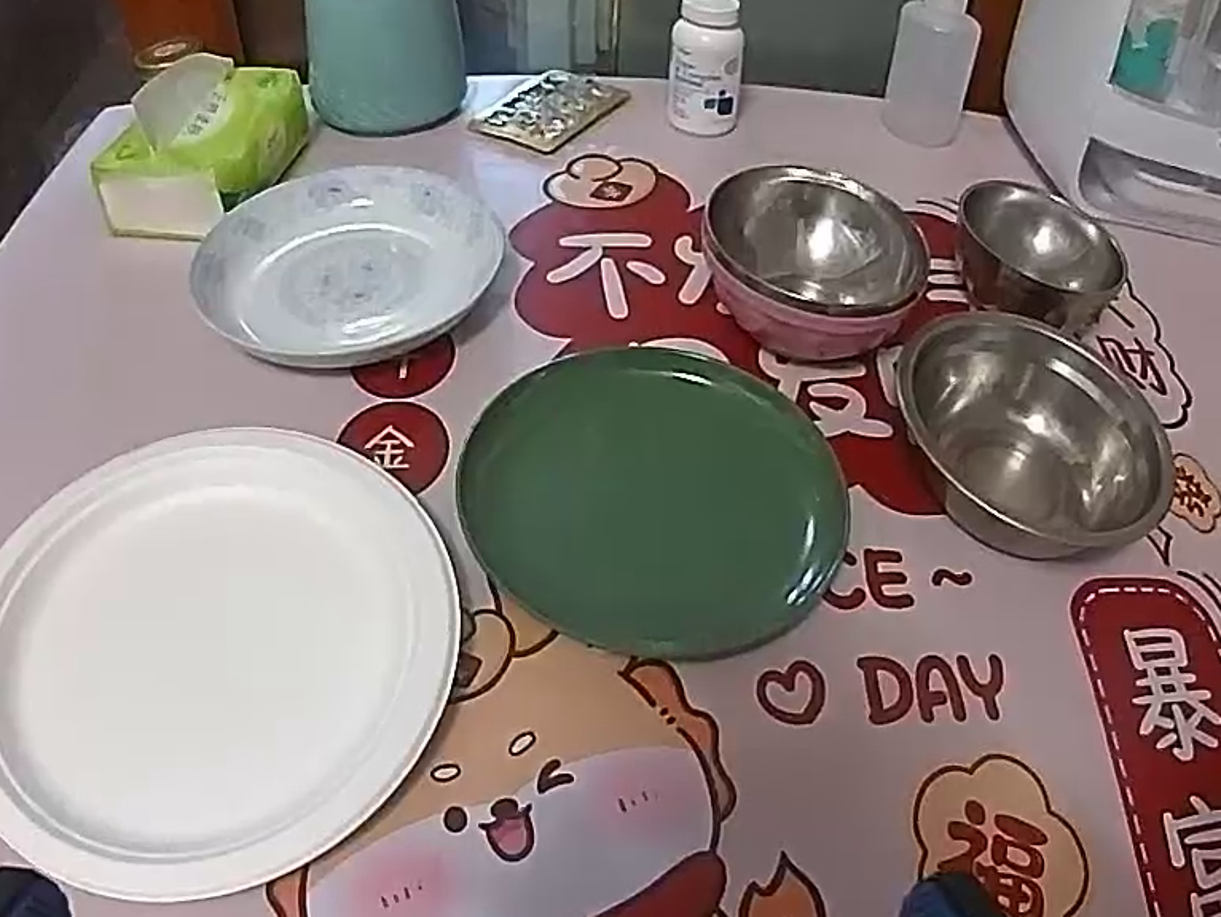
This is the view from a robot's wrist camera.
Query: Tapping the blue-patterned plate at <348, 263> on its right edge sends it which way, away from the centre or toward the centre of the image?
Result: away from the centre
Query: If I add a logo on one half, which half keeps it off the part of the tissue box at <204, 142>, left or right?
Result: right
